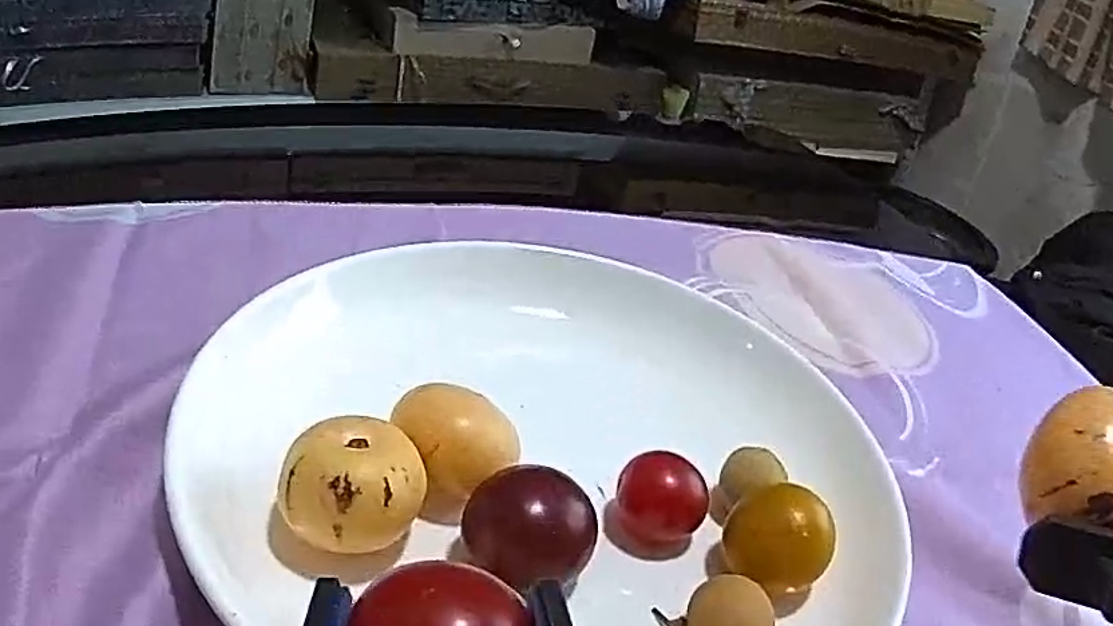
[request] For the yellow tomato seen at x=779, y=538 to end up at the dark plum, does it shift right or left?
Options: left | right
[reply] left
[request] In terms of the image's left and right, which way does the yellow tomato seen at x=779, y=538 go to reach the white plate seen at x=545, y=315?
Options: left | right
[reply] left
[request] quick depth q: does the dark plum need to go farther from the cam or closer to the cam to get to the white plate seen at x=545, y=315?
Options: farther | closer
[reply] farther
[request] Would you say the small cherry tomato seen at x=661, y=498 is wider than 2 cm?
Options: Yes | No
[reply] Yes
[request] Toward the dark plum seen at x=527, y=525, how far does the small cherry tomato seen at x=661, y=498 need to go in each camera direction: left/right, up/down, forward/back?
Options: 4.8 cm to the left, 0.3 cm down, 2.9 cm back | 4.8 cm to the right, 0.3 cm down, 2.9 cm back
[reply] 4.8 cm to the left, 0.3 cm down, 2.9 cm back
